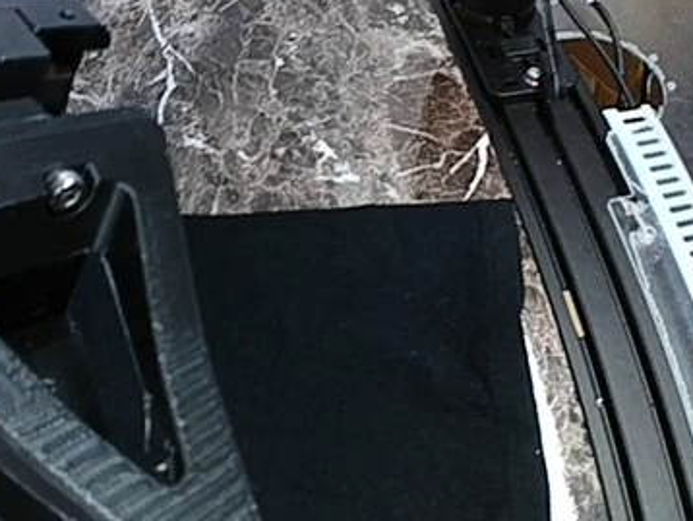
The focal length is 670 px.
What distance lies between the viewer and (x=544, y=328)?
14.23 inches

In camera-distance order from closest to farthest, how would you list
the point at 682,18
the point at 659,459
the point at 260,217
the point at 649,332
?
the point at 659,459, the point at 649,332, the point at 260,217, the point at 682,18

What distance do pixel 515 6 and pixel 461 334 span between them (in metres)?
0.249

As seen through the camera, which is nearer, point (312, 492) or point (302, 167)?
point (312, 492)

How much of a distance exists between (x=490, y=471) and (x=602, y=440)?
64 millimetres

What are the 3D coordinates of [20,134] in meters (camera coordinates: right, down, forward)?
(-0.050, -0.019, 0.092)

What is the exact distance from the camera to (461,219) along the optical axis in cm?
39.8

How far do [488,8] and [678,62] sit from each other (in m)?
0.156

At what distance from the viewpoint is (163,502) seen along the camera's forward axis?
0.274 feet

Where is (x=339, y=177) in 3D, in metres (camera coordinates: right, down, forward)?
(-0.004, -0.053, 0.423)

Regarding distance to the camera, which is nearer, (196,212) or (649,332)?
(649,332)

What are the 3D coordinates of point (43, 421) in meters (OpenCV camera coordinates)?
(-0.038, 0.021, 0.078)

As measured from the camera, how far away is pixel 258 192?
420 millimetres

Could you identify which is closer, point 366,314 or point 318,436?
point 318,436

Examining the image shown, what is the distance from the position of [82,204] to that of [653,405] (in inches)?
13.03

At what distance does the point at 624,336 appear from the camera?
355mm

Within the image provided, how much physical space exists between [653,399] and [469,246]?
0.456 feet

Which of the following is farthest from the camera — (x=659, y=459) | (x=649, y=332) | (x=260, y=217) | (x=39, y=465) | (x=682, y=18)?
(x=682, y=18)

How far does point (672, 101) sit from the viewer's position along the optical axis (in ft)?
1.431

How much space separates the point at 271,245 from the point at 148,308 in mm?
300

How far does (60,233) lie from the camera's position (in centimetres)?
10.0

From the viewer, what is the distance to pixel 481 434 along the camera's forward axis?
32.9cm

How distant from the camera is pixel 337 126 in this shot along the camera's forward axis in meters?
0.445
